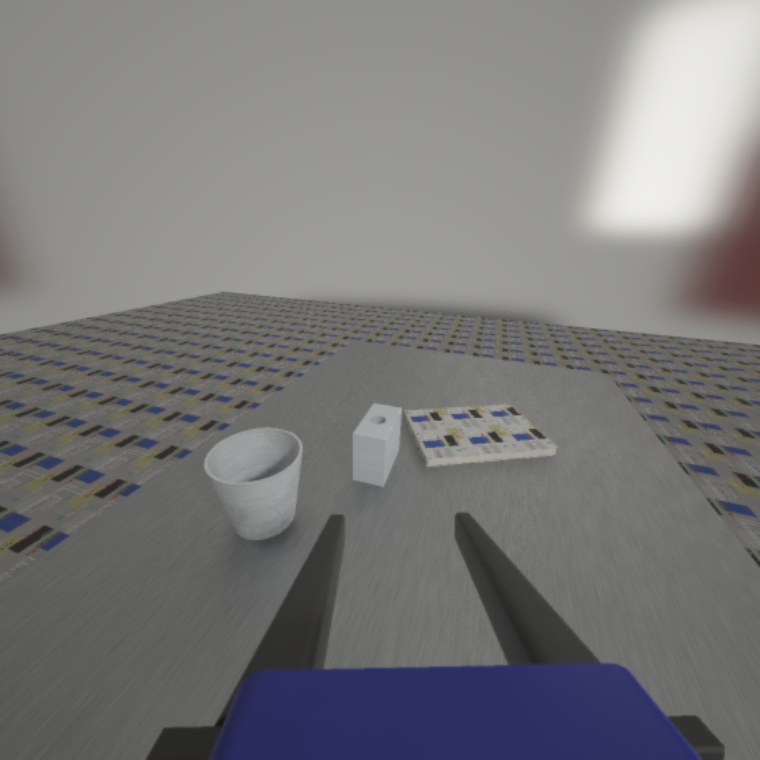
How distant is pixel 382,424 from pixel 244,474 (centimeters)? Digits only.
16.5
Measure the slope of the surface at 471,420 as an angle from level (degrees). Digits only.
0
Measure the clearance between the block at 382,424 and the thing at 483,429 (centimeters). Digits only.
2.8
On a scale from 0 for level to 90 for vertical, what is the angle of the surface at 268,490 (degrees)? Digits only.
81
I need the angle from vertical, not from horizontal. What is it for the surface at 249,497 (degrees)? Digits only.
9
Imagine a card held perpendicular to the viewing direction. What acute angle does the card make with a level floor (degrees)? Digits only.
66
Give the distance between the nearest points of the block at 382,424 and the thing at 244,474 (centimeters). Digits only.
6.5
